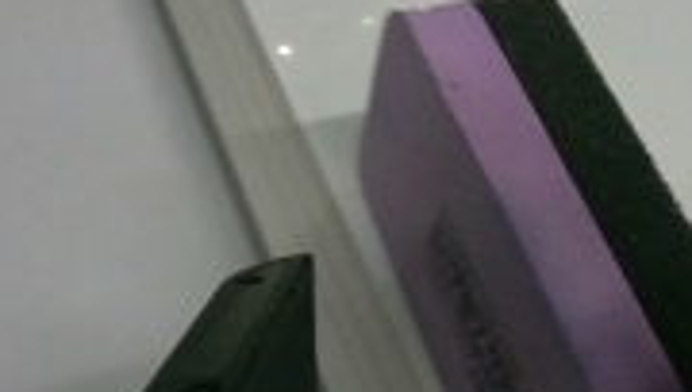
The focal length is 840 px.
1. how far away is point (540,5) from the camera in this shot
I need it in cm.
13.7 centimeters
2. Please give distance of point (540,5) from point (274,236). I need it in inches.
2.7 inches
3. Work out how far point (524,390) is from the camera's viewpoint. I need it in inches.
4.9 inches
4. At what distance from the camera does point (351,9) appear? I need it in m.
0.211 meters
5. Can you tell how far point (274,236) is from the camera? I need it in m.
0.171 meters
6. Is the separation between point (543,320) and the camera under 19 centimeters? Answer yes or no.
yes
